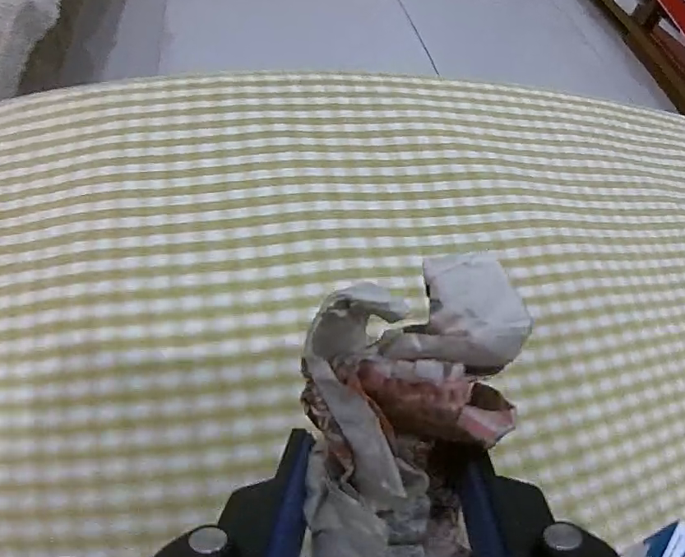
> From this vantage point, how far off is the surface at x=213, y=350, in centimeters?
18
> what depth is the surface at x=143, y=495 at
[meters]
0.15
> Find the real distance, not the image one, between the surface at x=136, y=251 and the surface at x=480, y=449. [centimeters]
16
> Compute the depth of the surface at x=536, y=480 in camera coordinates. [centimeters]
17
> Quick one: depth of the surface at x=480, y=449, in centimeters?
10
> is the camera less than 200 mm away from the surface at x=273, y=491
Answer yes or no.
yes
